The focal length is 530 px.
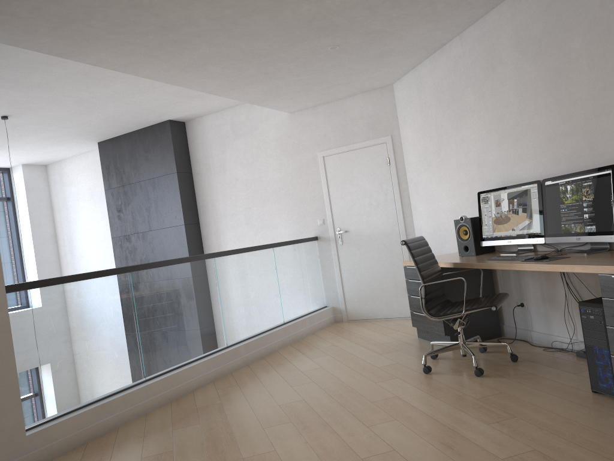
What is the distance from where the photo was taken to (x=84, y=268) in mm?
8949

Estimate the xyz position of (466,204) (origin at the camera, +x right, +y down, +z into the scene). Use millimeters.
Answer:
(1502, -245, 4997)

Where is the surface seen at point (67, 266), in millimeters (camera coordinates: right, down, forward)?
(-4132, 615, 9172)

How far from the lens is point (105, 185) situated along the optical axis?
8.11 meters

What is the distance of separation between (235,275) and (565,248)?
2.93 meters

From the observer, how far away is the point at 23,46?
3.66 meters

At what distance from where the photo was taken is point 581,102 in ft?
11.6

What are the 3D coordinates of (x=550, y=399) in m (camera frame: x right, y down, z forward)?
(1.40, 0.97, 3.04)

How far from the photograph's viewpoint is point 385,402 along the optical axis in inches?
134

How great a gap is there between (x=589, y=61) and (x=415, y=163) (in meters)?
2.53

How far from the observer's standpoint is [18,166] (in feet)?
29.3

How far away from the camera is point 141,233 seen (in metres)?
7.79

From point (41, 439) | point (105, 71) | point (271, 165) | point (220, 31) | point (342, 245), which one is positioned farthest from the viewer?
point (271, 165)

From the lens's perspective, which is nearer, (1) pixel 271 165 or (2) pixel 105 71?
(2) pixel 105 71

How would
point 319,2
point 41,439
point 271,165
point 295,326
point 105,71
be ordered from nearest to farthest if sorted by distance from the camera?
point 41,439 < point 319,2 < point 105,71 < point 295,326 < point 271,165

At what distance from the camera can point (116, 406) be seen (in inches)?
147

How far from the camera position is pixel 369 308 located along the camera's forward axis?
253 inches

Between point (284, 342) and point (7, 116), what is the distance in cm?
412

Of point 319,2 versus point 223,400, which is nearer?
point 319,2

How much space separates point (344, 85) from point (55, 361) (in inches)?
157

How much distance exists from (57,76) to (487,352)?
4651 mm

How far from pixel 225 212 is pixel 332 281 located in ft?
6.11
